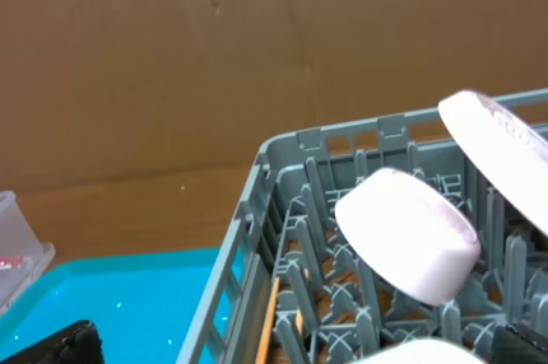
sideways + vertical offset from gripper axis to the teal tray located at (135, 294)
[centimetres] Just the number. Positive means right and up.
[-18.6, -22.8]
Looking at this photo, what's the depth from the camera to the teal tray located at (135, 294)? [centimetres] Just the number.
46.8
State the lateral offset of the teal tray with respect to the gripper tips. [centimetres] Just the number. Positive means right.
-18.6
